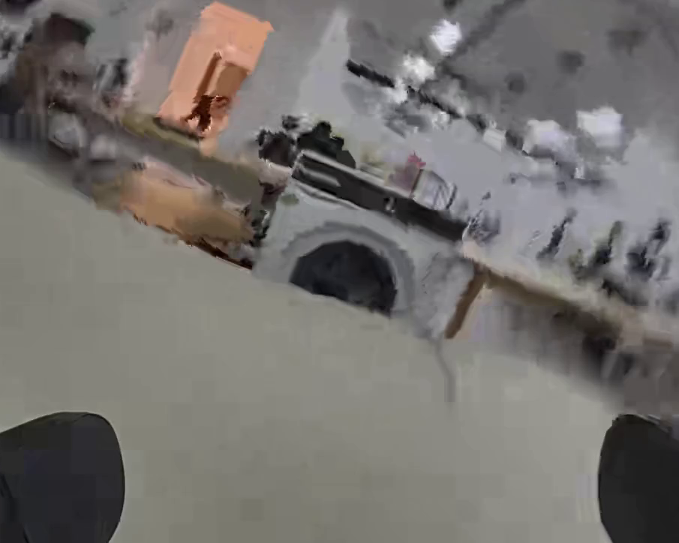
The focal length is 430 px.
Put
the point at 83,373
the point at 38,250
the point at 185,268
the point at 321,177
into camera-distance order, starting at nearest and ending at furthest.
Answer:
1. the point at 83,373
2. the point at 38,250
3. the point at 185,268
4. the point at 321,177

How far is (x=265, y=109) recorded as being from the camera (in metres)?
5.842

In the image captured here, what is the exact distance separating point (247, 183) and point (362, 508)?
4.032 feet

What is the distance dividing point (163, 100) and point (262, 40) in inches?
70.55

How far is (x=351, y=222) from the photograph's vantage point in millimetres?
1296

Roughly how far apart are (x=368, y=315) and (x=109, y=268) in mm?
498

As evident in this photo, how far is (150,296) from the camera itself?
2.036ft

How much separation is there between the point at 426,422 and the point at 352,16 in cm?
626.0

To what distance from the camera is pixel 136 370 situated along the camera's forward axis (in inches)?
17.37

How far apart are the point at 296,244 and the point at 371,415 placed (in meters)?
0.878

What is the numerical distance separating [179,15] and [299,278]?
6.083m

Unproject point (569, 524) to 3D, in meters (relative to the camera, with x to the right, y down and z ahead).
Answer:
(0.233, 0.277, 0.360)

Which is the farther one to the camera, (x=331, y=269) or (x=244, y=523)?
(x=331, y=269)

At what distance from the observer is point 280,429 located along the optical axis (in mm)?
432

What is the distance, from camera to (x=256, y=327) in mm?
650

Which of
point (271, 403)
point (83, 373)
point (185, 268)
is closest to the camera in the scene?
point (83, 373)

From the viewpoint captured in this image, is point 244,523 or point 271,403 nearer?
point 244,523

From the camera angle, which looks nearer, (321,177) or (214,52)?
(321,177)

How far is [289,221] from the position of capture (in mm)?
1300

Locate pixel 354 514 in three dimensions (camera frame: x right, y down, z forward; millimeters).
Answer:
(11, 216, 343)

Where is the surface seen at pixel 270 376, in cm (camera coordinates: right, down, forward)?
(-8.7, 13.4, 52.9)

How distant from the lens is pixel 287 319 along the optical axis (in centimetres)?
72.1

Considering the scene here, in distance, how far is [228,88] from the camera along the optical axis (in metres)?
5.791
